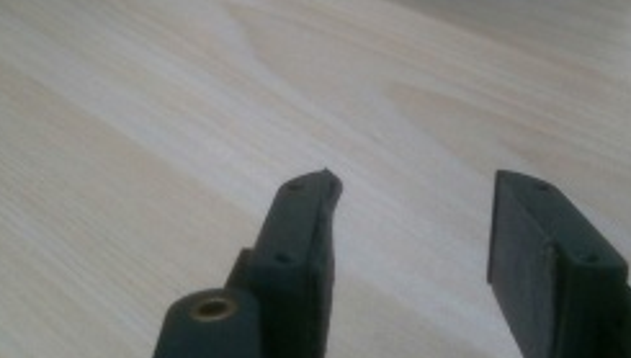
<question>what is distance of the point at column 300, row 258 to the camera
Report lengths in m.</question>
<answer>0.076</answer>
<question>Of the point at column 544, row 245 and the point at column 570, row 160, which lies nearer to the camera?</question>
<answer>point at column 544, row 245</answer>
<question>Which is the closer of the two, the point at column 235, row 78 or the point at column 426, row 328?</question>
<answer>point at column 426, row 328</answer>
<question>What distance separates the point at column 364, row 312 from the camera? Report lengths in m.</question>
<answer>0.159</answer>
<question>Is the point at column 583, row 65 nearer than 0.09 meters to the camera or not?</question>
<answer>No</answer>
